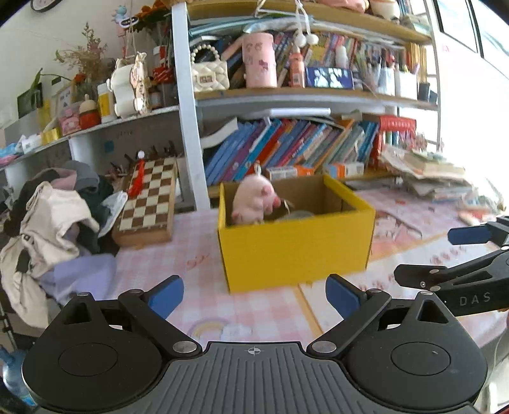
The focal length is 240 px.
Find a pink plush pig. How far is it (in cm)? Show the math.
Position in the image: (255, 199)
Edge pixels: (232, 218), (271, 184)
Size in the image = sqrt((271 - 232)^2 + (218 - 184)^2) = 52 px
True size: about 9.7 cm
Depth = focal length * true size / size in the image = 240 * 9.7 / 52 = 44.8 cm
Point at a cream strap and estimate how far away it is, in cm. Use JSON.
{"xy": [211, 48], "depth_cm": 51.8}
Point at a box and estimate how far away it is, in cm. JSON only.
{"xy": [292, 252], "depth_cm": 33.9}
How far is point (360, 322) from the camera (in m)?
0.07
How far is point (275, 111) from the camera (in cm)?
55.6
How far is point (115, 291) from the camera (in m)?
0.37
